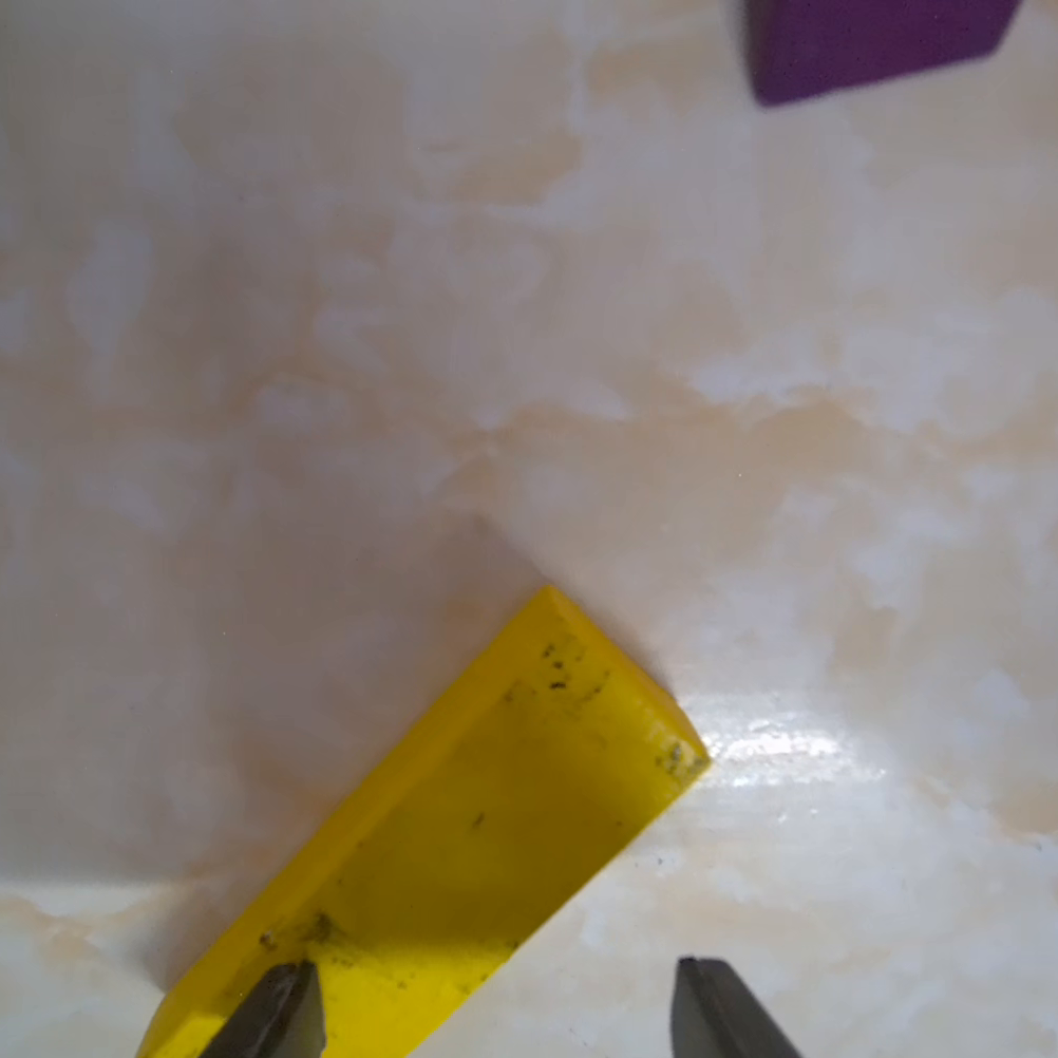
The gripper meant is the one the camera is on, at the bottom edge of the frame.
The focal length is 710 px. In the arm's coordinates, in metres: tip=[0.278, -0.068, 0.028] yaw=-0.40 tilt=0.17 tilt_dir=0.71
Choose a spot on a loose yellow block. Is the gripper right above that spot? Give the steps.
Loose yellow block: at (431, 846)
Where the gripper would land: (487, 979)
Error right in the image ≈ -0.008 m
Error up in the image ≈ 0.022 m
Image right, in the arm's axes = (cos(yaw), sin(yaw)) = (cos(-0.40), sin(-0.40)) = (0.921, -0.389)
Image up, in the arm's axes = (-sin(yaw), cos(yaw)) = (0.389, 0.921)
Move = error right · image right + error up · image up = -0.008 · (0.921, -0.389) + 0.022 · (0.389, 0.921) = (0.001, 0.023) m
New position = tip + move = (0.278, -0.068) + (0.001, 0.023) = (0.279, -0.045) m
Distance to move = √(0.001² + 0.023²) = 0.023 m
Lined up (within 0.02 m)? 0.023 ≥ 0.02, so no
